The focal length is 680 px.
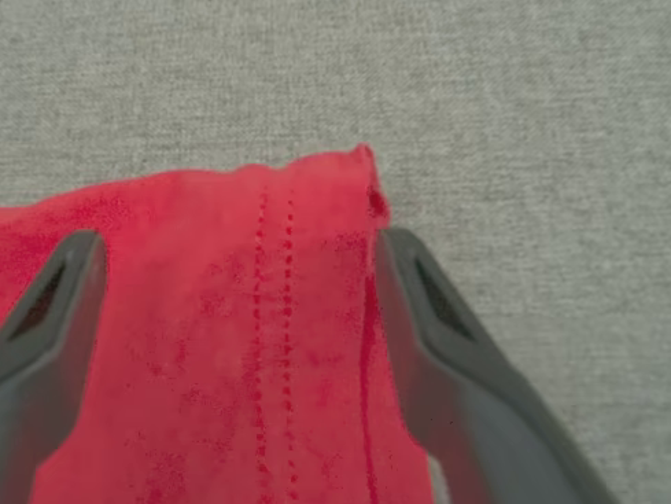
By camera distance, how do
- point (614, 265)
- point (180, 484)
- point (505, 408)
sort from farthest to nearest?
1. point (614, 265)
2. point (180, 484)
3. point (505, 408)

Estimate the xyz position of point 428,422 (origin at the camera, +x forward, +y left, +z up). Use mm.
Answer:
(88, -11, -21)

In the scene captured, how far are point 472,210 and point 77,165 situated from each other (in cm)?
8.4

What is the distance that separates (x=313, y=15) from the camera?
0.165m

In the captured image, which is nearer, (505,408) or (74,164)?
(505,408)

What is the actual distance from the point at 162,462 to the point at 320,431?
1.06 inches

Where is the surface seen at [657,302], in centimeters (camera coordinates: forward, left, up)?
(13.5, -5.7, -0.9)

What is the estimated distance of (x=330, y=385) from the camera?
119 millimetres

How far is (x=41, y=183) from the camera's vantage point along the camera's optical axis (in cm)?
14.1

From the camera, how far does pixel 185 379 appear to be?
0.385 ft

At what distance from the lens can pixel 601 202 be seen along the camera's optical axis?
0.143 m

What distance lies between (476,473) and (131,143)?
0.340 ft

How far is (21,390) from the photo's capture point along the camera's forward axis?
7.3 cm

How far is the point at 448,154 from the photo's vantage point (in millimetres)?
147

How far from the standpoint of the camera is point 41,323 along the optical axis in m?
0.083

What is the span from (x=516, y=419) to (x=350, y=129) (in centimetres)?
8.5

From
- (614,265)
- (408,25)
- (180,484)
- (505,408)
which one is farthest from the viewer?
(408,25)

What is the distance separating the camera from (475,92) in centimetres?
15.5

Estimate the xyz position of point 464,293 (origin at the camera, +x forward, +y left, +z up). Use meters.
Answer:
(0.134, -0.023, -0.008)

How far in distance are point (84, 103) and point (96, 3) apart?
0.035 m

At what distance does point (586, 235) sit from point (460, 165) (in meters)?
0.027

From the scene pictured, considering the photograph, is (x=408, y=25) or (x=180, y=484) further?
(x=408, y=25)

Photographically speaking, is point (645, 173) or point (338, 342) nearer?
point (338, 342)
